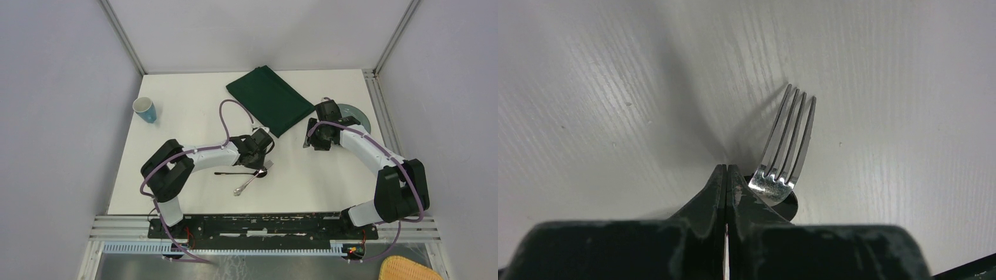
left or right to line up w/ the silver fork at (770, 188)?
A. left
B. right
B.
